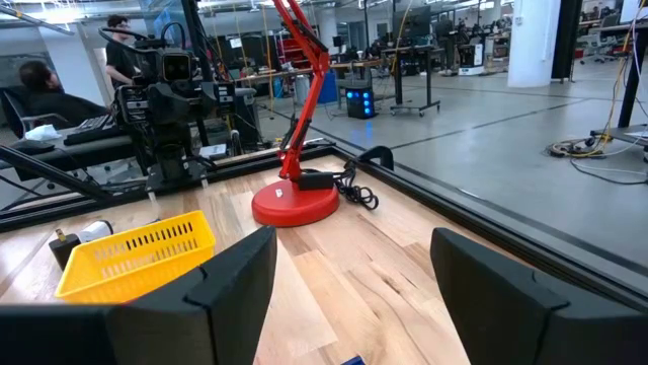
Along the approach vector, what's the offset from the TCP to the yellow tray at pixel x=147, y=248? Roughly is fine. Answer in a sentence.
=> The forward distance from the fingertips along the gripper's pointing direction to the yellow tray at pixel x=147, y=248 is 11 inches.
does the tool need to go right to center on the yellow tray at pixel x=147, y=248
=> no
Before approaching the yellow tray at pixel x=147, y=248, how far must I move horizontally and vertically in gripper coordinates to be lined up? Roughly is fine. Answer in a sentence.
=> To line the gripper up with the yellow tray at pixel x=147, y=248 in its own frame, it should move 10 inches to the left and 7 inches down.
